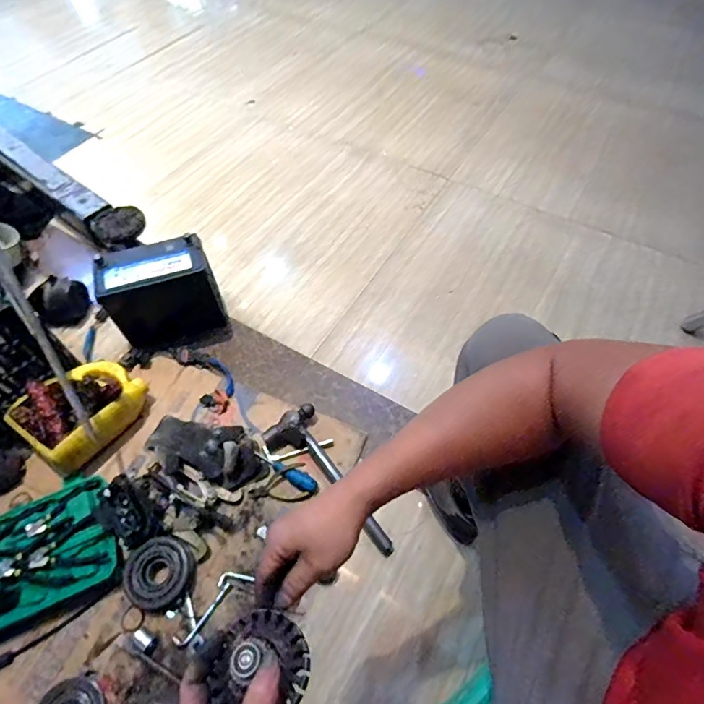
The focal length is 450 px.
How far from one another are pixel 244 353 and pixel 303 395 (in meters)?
0.189

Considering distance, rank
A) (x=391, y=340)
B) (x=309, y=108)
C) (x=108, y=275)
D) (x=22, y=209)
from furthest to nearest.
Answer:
(x=309, y=108) → (x=22, y=209) → (x=391, y=340) → (x=108, y=275)

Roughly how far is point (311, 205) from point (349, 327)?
0.469 m

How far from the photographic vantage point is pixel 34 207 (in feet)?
4.672

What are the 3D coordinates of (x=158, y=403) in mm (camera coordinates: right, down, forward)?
(-430, 115, 991)

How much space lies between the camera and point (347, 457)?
93.8 cm

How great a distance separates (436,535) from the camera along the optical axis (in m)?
0.841

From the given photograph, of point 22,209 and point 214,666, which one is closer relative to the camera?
point 214,666

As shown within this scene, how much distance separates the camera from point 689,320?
1.161 meters

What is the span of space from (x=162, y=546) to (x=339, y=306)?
0.650 meters

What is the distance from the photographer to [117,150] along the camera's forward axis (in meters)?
1.676

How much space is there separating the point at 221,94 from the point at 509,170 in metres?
1.141

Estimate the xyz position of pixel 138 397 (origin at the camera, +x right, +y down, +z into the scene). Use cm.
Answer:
(-46.1, 9.8, 96.3)

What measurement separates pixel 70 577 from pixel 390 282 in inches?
35.46

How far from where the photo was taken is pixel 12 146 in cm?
134.9

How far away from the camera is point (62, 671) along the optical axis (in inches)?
28.87

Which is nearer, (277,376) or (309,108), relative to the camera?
(277,376)

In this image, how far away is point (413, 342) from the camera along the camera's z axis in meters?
1.157

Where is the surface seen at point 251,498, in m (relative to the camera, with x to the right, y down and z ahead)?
(-0.197, 0.288, 0.877)

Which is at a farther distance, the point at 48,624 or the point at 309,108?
the point at 309,108

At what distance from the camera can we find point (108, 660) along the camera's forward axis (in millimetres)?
739

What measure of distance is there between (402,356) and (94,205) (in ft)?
3.187

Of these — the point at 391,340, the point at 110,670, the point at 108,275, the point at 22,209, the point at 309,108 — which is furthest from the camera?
the point at 309,108
